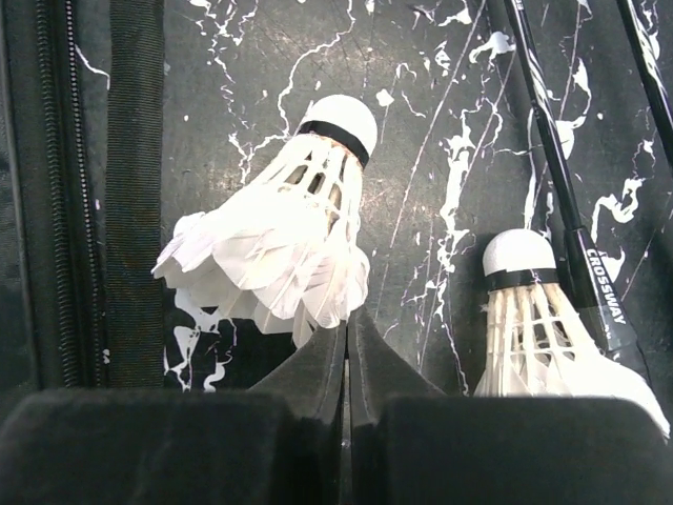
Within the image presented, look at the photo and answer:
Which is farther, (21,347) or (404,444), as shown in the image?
(21,347)

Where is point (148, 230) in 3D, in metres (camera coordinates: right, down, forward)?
(-0.067, -0.008, 0.164)

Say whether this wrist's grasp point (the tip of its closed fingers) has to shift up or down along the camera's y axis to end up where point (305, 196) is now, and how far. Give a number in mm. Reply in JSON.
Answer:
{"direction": "up", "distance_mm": 38}

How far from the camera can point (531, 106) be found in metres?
0.191

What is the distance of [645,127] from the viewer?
20.1 cm

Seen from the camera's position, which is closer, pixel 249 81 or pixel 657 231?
pixel 249 81

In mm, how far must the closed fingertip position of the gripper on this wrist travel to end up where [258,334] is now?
41

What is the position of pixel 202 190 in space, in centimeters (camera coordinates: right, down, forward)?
(-4.9, -2.2, 16.7)

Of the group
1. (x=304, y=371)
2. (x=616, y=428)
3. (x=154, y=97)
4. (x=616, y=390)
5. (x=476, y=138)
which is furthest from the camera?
(x=476, y=138)

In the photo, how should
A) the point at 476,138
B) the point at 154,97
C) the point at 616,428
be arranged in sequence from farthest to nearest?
1. the point at 476,138
2. the point at 154,97
3. the point at 616,428

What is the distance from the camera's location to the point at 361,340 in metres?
0.108

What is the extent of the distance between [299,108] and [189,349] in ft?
0.323

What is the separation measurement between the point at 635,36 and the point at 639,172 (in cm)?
5.8

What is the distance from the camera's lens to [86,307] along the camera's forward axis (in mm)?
158

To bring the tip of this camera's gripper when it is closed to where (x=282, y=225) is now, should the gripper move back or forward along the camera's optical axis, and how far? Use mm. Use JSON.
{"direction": "back", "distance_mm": 21}

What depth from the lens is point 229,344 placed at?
170mm

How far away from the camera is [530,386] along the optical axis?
0.148 m

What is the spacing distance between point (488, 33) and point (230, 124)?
4.42 inches

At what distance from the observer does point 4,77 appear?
5.81 inches

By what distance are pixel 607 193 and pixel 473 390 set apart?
0.348 ft

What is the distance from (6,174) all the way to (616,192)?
0.778 ft

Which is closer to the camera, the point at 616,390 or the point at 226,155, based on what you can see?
the point at 616,390

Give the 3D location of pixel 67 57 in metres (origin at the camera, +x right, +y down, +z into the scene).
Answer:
(-0.091, -0.066, 0.157)

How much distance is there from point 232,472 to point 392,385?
5.5cm

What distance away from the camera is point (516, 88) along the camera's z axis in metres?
0.189

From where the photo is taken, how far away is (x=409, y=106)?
181 millimetres

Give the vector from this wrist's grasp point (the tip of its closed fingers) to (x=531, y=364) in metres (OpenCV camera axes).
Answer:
(0.062, 0.017, 0.002)
